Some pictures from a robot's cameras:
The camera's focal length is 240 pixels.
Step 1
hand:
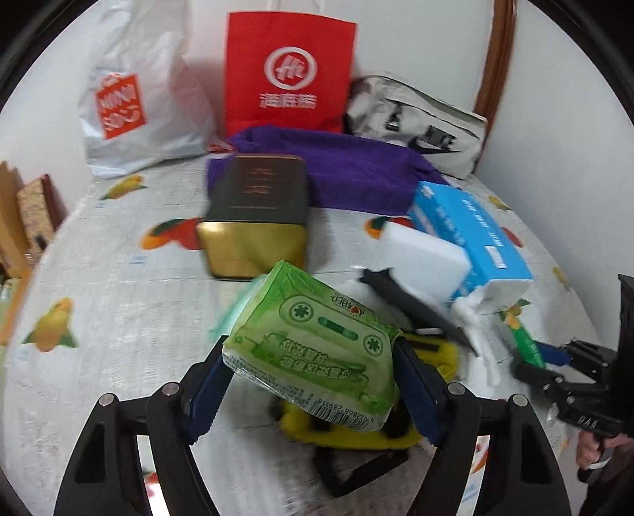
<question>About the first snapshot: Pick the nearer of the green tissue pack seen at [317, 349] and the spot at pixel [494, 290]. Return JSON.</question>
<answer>{"answer": "green tissue pack seen at [317, 349]"}</answer>
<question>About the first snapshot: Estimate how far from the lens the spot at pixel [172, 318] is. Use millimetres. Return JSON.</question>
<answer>{"answer_mm": 165}</answer>
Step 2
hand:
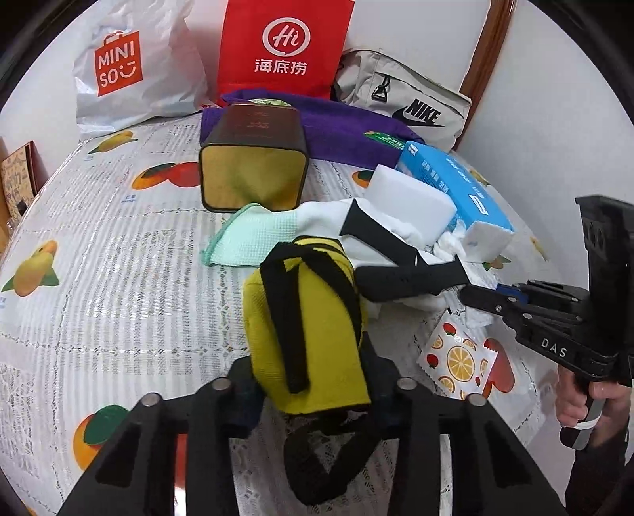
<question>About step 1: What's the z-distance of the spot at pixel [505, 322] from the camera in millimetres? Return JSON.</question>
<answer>{"answer_mm": 201}</answer>
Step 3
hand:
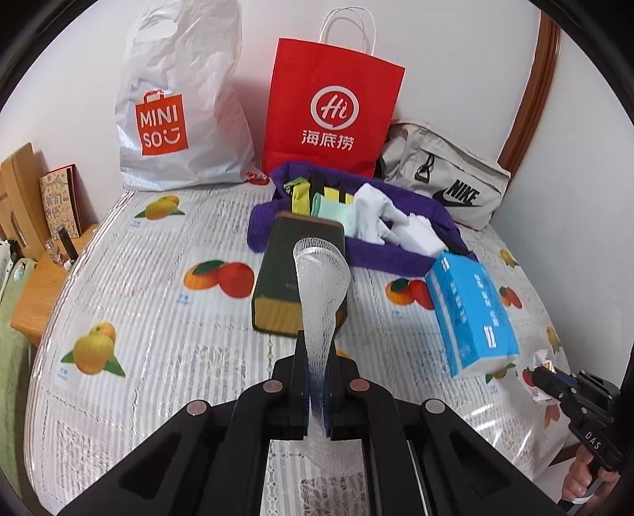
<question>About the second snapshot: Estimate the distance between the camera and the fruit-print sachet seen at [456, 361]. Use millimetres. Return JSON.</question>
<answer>{"answer_mm": 146}</answer>
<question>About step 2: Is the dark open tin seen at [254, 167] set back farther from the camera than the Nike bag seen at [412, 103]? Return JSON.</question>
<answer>{"answer": false}</answer>
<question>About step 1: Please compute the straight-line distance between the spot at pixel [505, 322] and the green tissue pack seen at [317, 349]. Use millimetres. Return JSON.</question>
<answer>{"answer_mm": 239}</answer>
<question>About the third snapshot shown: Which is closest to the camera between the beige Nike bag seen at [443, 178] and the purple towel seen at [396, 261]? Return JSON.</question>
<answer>{"answer": "purple towel"}</answer>
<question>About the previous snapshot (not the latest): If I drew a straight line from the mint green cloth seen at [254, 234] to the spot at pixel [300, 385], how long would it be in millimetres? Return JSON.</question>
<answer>{"answer_mm": 105}</answer>
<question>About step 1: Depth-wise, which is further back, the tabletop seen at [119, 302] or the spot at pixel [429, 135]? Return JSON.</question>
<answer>{"answer": "spot at pixel [429, 135]"}</answer>
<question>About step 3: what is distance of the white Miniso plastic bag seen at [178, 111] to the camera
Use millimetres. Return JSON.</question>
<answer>{"answer_mm": 241}</answer>
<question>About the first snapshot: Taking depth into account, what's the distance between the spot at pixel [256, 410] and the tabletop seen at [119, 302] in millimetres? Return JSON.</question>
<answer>{"answer_mm": 151}</answer>
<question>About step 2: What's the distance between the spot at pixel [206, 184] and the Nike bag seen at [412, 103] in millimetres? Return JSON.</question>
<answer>{"answer_mm": 472}</answer>
